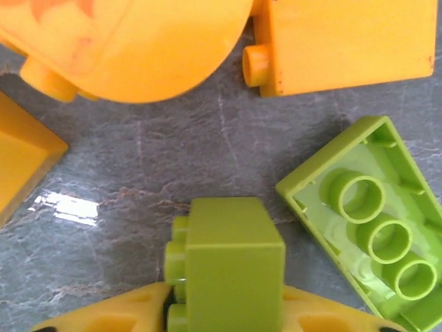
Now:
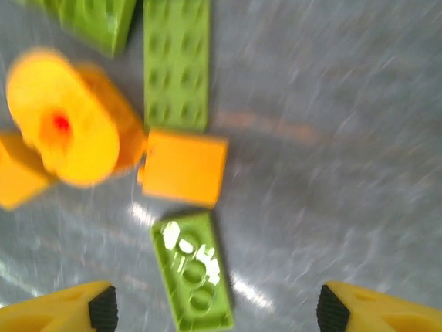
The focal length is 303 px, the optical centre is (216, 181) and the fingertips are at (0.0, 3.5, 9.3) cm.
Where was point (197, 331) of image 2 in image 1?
[429, 328]
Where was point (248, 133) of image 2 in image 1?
out of view
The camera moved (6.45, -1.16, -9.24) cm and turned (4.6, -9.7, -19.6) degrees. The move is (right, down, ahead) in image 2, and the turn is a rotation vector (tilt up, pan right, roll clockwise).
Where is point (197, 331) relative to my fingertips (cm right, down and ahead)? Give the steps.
Same point in image 1: (429, 328)
Lens distortion: small
Without the rotation = (429, 328) rotated by (-4.6, 9.7, 19.6) degrees = (448, 469)
Shift in x = 448 - 197 = 251 px
Pixels from centre = 448 - 216 = 232 px
Depth = (focal length × move right - pixels from centre × move ahead) / shift = (303 × 6.45 - 232 × (-9.24)) / 251 = (1954.35 - (-2143.68)) / 251 = 4098.03 / 251 = 16.3 cm
Right of the camera = (x - centre x) × depth / focal length = (197 - 216) × 16.3 / 303 = -1.0 cm
Down from the camera = (y - centre y) × depth / focal length = (331 - 181) × 16.3 / 303 = 8.1 cm
From the fingertips = (right, down, depth) - fingertips = (-1.0, 8.1, 16.3) - (0.0, 3.5, 9.3) = (-1.0, 4.6, 7.0) cm
Is that point where the fingertips would close? no
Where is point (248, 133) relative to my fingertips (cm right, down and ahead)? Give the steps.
Same point in image 1: out of view, so can't triangulate
Estimated depth ≈ 15.7 cm
Right of the camera = (x - centre x) × depth / focal length = (248 - 216) × 15.7 / 303 = 1.7 cm
Down from the camera = (y - centre y) × depth / focal length = (133 - 181) × 15.7 / 303 = -2.5 cm
From the fingertips = (right, down, depth) - fingertips = (1.7, -2.5, 15.7) - (0.0, 3.5, 9.3) = (1.7, -6.0, 6.4) cm
Is that point where the fingertips would close? no
